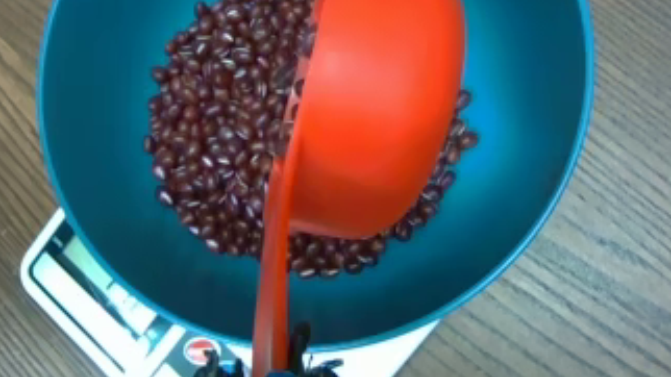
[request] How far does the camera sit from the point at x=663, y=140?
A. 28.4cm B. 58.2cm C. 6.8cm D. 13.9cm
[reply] A. 28.4cm
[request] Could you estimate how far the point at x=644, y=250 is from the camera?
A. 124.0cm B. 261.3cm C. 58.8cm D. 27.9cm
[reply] D. 27.9cm
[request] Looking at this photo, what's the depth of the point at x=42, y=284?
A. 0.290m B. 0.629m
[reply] A. 0.290m
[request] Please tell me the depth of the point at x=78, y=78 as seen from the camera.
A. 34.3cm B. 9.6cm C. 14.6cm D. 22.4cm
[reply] D. 22.4cm
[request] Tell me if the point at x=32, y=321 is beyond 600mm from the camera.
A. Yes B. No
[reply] B. No
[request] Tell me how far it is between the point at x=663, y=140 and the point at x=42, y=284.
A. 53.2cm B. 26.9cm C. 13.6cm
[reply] B. 26.9cm
